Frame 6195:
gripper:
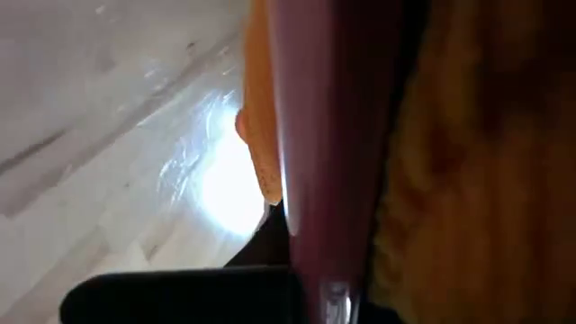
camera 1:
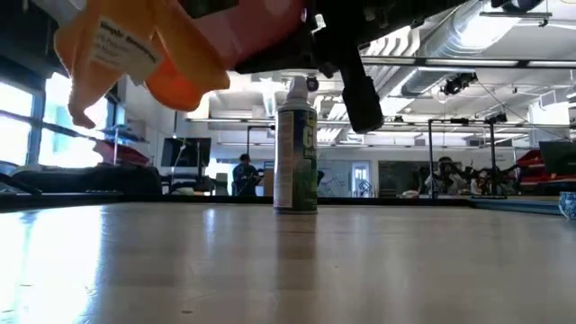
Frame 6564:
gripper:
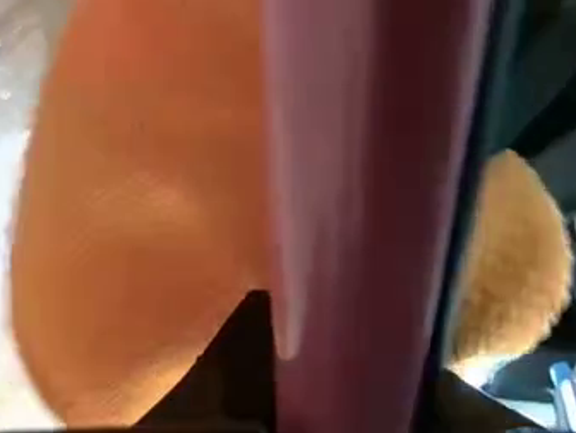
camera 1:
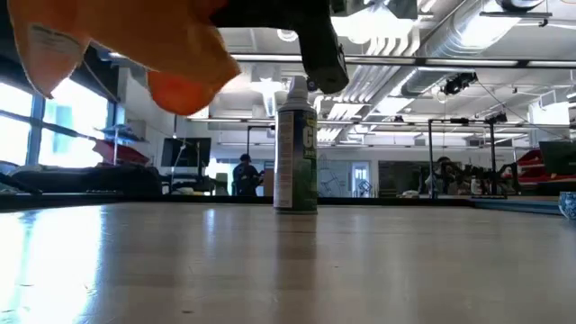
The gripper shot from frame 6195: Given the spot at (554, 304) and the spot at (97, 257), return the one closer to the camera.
spot at (554, 304)
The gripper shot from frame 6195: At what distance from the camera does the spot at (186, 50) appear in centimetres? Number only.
25.7
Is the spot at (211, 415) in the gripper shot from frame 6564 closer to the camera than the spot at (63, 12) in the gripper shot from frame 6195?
yes
